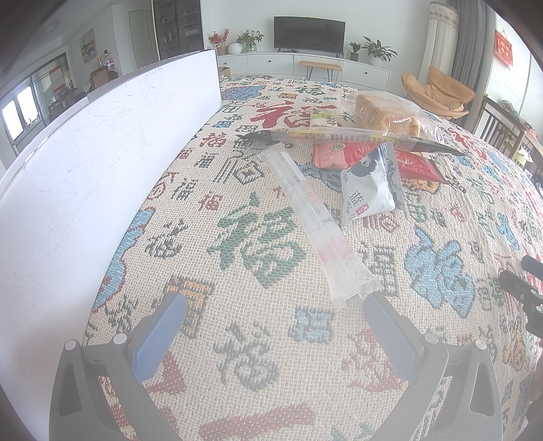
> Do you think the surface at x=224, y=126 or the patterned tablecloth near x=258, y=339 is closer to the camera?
The patterned tablecloth near x=258, y=339
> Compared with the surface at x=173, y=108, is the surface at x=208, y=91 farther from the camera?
Yes
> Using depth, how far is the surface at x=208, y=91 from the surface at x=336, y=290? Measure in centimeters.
~27.7 cm
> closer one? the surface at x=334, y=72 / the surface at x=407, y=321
The surface at x=407, y=321
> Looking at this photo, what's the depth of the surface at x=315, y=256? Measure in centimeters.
~12.6 cm
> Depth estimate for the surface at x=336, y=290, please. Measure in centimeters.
~10.8 cm
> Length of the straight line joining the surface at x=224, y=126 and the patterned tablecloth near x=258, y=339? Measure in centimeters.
~23.8 cm
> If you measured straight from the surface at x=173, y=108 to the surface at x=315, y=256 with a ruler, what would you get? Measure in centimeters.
~19.0 cm
